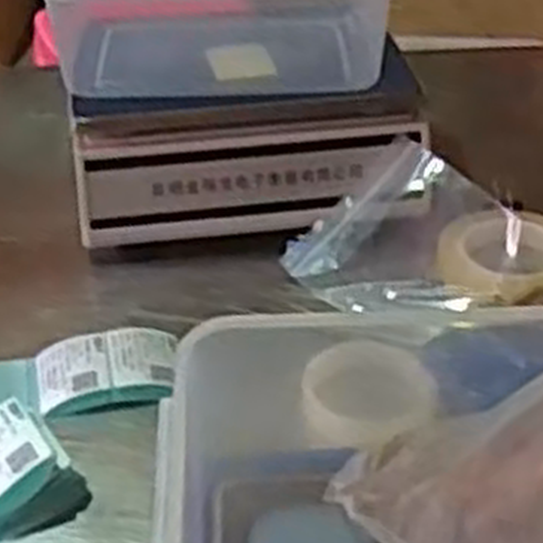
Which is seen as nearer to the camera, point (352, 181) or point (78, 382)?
point (78, 382)

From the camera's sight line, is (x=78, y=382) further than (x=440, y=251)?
No

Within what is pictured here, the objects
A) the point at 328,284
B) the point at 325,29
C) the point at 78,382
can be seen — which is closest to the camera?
the point at 78,382

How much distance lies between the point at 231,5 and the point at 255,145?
0.528 feet

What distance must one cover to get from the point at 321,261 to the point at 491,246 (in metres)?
0.128

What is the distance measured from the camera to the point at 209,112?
0.901 meters

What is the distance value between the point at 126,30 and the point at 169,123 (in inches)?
4.75

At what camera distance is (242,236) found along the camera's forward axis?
92.9 centimetres

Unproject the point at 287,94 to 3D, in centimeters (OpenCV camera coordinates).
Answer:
(1.3, -14.1, 91.6)

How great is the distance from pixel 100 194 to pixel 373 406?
0.276 metres

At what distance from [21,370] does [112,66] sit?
27.4 cm

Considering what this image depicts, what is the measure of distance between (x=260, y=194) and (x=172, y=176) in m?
0.071

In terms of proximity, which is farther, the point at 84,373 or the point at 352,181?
the point at 352,181

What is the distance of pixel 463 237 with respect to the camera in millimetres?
874

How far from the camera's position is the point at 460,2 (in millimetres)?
2733

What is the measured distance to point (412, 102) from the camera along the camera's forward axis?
91.7 centimetres

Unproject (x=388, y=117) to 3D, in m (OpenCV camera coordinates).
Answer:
(0.093, -0.123, 0.915)

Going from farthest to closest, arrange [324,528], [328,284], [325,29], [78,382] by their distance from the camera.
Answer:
[325,29], [328,284], [78,382], [324,528]

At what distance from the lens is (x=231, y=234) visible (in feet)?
3.014

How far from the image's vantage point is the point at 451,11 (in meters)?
2.652

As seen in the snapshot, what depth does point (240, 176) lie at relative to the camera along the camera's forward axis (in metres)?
0.897

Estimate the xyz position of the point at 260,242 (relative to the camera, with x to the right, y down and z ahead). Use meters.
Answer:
(-0.009, -0.024, 0.928)

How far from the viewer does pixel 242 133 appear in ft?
2.952
